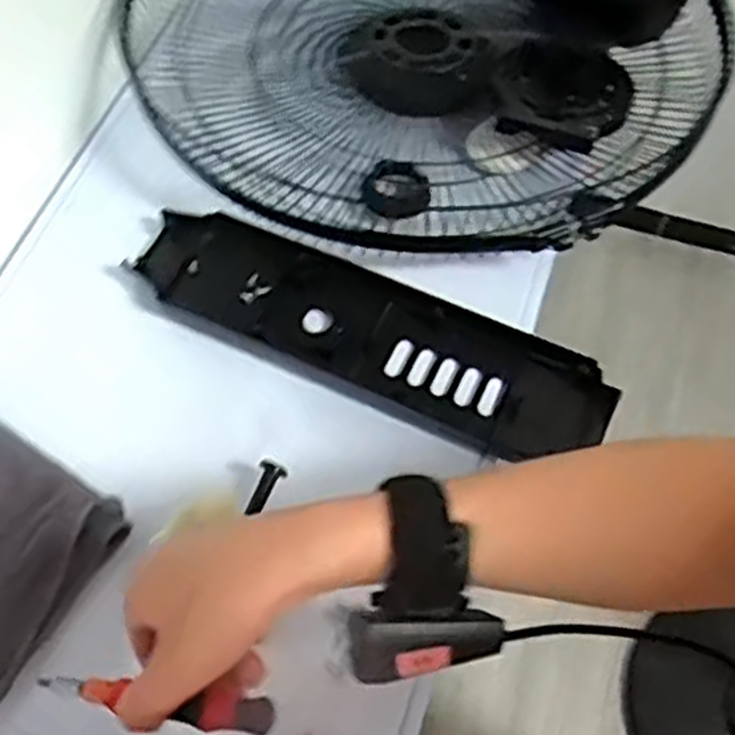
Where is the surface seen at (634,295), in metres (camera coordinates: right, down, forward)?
(0.549, -0.148, 1.773)

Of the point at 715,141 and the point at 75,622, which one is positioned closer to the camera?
the point at 75,622

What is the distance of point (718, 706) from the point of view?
4.384 ft

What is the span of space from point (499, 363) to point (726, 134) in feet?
3.626

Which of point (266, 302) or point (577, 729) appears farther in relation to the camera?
point (577, 729)

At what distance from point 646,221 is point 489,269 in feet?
3.890

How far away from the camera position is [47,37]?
1093 millimetres

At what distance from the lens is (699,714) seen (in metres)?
1.347

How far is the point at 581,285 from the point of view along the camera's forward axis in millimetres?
1762

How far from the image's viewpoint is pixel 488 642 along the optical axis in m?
0.407

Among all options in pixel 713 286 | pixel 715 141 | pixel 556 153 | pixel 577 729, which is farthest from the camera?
pixel 713 286

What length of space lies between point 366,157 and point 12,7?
659 millimetres

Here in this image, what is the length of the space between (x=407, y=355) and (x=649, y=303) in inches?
50.41

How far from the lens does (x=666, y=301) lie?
5.799 feet

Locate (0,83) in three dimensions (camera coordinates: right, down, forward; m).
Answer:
(-0.473, -0.367, 1.103)

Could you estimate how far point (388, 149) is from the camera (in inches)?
25.97

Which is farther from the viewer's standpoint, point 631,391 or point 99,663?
point 631,391

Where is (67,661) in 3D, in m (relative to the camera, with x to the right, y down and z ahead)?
(-0.177, 0.173, 0.520)

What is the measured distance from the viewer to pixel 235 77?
0.730m

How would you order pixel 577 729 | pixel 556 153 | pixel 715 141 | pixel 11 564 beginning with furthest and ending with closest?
pixel 715 141, pixel 577 729, pixel 556 153, pixel 11 564

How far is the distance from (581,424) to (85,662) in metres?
0.349

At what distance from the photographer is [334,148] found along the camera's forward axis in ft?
2.218

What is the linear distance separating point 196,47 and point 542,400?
428mm
